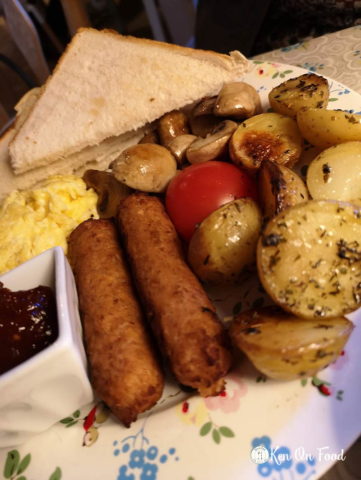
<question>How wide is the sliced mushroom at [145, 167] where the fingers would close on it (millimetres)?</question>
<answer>32 mm</answer>
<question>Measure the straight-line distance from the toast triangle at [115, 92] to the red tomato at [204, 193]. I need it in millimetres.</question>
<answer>102 mm</answer>
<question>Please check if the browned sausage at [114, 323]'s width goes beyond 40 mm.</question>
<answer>No</answer>
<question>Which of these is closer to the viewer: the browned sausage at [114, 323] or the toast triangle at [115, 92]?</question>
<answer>The browned sausage</answer>
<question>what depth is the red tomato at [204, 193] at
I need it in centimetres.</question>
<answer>24.4 cm</answer>
